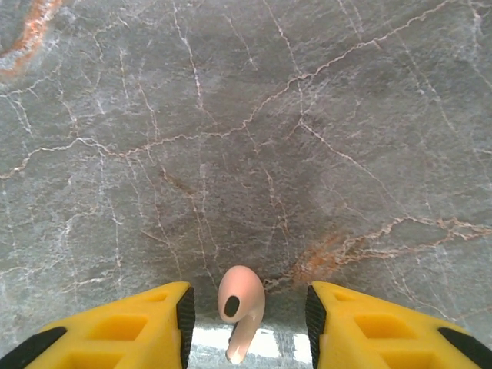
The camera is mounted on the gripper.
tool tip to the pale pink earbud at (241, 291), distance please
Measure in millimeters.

7mm.

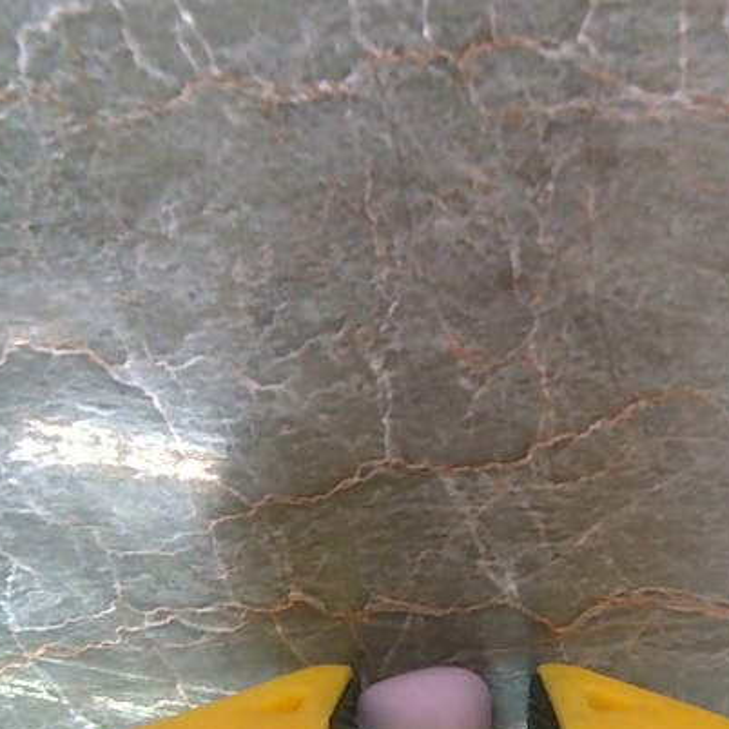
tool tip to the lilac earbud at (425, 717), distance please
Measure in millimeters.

7mm.

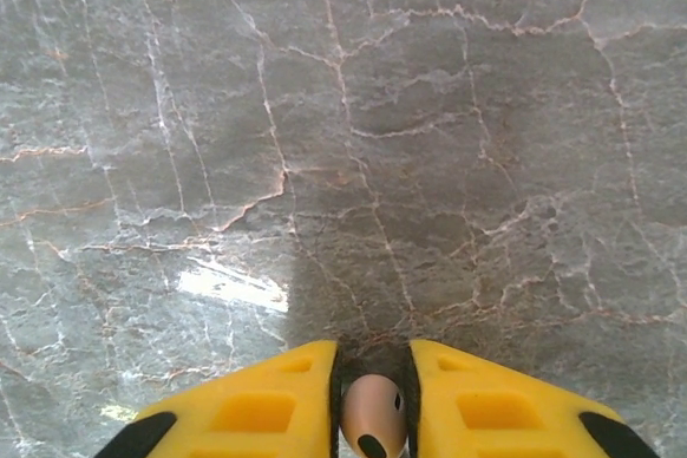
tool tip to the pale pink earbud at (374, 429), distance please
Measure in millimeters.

12mm.

